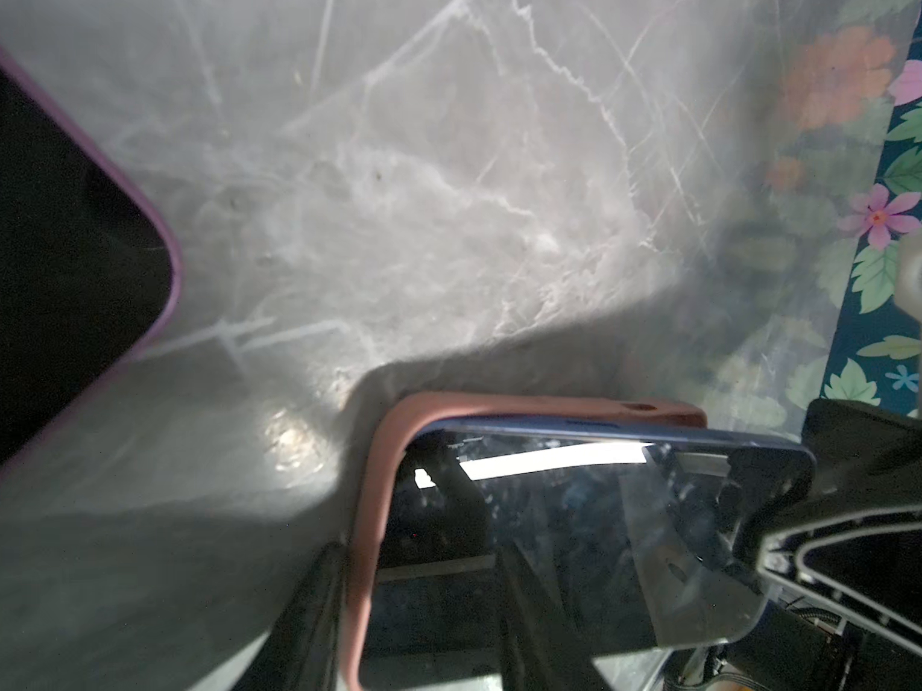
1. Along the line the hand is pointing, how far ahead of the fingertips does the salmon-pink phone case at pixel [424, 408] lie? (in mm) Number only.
13
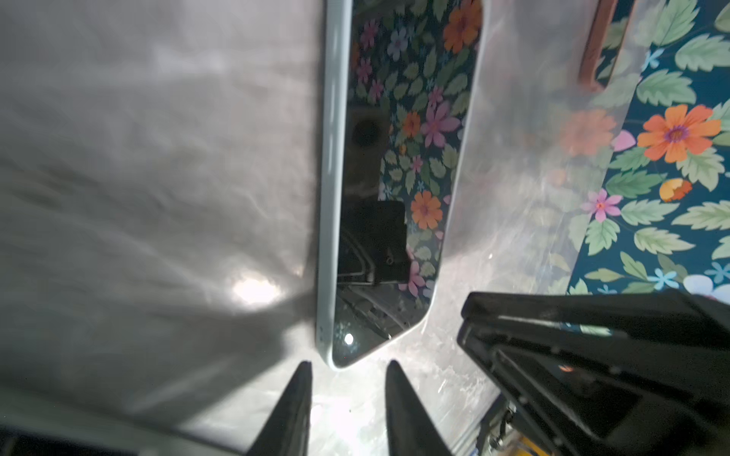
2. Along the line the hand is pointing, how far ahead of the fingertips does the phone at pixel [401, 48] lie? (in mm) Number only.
50
